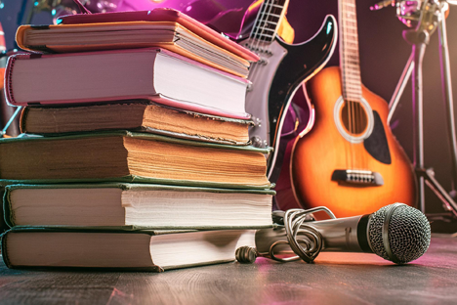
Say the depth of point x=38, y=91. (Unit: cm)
60.3 cm
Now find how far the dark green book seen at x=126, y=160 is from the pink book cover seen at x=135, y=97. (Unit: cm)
5.4 cm
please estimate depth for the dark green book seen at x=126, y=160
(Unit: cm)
56.5 cm
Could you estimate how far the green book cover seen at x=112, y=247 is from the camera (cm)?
57.2 cm
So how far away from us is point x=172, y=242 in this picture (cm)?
58.8 cm
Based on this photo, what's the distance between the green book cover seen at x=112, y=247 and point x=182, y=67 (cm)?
16.3 cm
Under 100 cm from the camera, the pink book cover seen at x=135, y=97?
Yes
